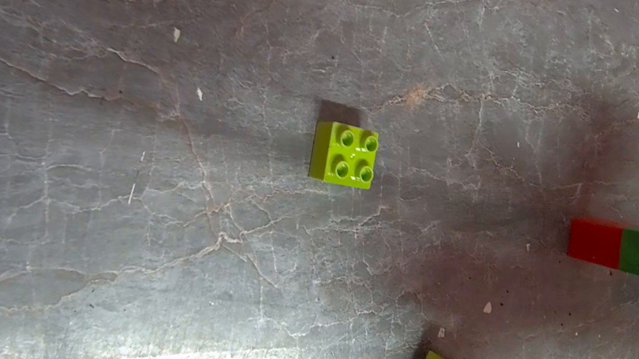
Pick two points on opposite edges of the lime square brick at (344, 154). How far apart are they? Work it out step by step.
True size: about 3.1 cm
Endpoints: (339, 185), (349, 126)
Size in pixels = sqrt((349 - 339)^2 + (185 - 126)^2) = 60 px
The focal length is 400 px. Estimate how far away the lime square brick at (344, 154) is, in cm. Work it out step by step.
Depth = focal length * true size / size in pixels = 400 * 3.1 / 60 = 20.7 cm
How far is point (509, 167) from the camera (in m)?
0.31
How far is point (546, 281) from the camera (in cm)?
33.7
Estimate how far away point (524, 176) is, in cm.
31.4
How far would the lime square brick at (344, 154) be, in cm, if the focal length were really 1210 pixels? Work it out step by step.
Depth = focal length * true size / size in pixels = 1210 * 3.1 / 60 = 62.5 cm
